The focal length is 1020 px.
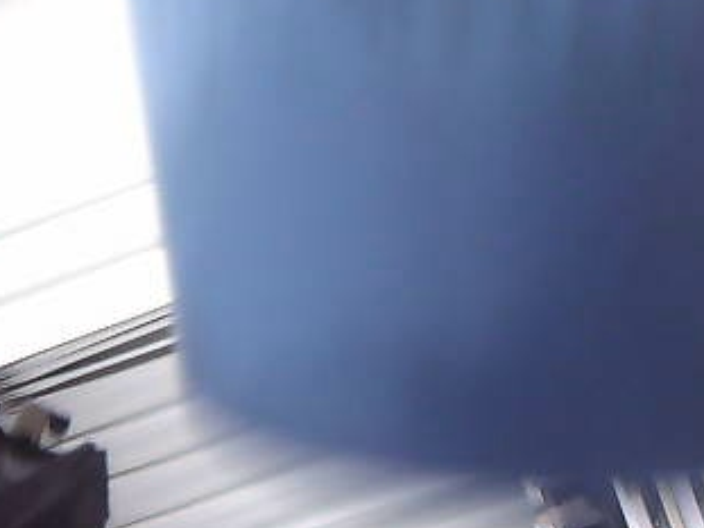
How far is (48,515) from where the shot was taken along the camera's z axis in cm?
10.9

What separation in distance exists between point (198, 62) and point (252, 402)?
45 millimetres

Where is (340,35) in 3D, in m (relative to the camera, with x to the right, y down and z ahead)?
(-0.001, -0.023, 0.103)

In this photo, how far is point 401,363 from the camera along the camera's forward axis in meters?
0.121

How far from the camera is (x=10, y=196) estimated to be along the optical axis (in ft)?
7.066

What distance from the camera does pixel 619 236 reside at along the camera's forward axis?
0.113 meters

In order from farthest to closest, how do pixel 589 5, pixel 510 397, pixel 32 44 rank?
pixel 32 44, pixel 510 397, pixel 589 5

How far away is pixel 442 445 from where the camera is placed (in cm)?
12.5

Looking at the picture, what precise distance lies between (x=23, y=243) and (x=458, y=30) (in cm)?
216.5

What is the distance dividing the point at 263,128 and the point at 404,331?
29 mm

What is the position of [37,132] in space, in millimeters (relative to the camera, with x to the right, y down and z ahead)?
(-644, -271, 2150)

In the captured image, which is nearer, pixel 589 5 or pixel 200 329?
pixel 589 5

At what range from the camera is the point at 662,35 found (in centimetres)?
10.3

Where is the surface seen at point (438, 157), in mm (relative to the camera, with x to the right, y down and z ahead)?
(9, -11, 108)

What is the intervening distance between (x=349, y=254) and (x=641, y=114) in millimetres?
36

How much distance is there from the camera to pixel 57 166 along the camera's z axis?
2150 mm

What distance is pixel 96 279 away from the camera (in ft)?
7.086

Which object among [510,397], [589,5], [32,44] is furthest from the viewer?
[32,44]

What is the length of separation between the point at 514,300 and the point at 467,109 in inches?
0.92

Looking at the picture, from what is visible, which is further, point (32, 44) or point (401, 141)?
point (32, 44)

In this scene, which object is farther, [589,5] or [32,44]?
[32,44]

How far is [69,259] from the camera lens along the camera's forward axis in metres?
2.156
